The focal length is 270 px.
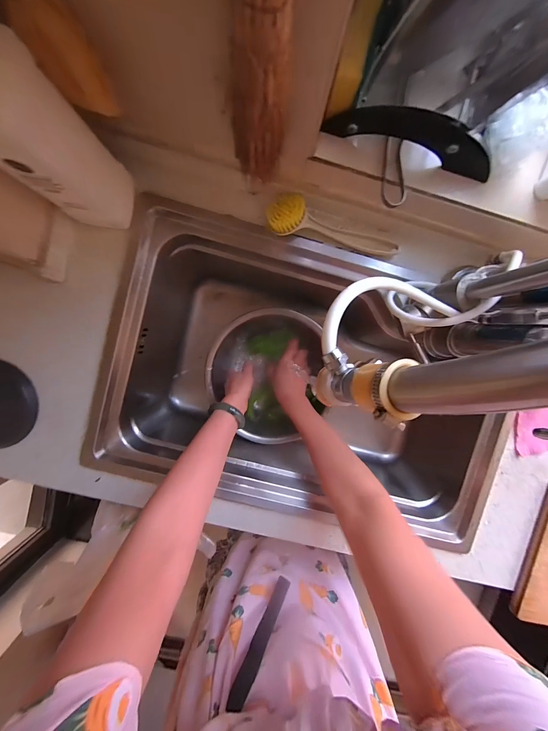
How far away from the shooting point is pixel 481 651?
204 mm

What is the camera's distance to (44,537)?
109.1 centimetres

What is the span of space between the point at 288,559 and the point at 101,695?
0.495 metres

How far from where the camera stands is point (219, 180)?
0.474 m

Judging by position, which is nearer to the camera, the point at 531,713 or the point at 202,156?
the point at 531,713

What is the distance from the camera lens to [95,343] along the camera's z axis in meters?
0.486

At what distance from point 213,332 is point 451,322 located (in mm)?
495

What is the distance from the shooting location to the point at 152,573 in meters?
0.271

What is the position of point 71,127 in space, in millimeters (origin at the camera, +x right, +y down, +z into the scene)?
(-208, -245, 280)

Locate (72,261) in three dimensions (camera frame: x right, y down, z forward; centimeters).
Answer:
(-32.5, -16.8, 44.0)

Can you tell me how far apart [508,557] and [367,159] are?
688mm

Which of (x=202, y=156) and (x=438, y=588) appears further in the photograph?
(x=202, y=156)

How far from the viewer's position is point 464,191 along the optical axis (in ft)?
1.198

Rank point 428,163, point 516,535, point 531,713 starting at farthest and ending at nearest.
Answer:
point 516,535
point 428,163
point 531,713

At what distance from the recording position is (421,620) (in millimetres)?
252

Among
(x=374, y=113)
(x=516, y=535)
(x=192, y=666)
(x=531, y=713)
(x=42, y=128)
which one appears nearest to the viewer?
(x=531, y=713)

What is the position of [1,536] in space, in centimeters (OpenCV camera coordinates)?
(-113.2, 70.8, 113.1)

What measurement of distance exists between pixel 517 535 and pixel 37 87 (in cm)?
87.9

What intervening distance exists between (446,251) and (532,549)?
1.762 ft

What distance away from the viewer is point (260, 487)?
47.6cm

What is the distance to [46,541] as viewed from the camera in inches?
42.95

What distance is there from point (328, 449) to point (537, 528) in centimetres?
41.3

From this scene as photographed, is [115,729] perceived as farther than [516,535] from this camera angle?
No
